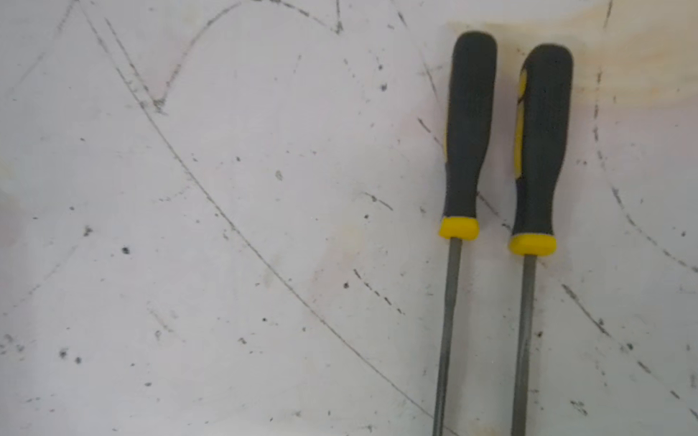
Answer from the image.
Which has the larger distance to the camera, the point at (517, 404) or the point at (403, 157)? It would be the point at (403, 157).
How much distance lies between the point at (256, 375) and the point at (664, 353), point to point? Approximately 13.7 centimetres.
Could you estimate how far the point at (256, 375) is from the camera? The depth is 16.7 centimetres.
Can you measure the point at (517, 404) to the point at (403, 157)? Roughly 8.7 centimetres in a straight line.
I want to know how far the point at (664, 353) is from the camera. Maybe 15.2 centimetres.
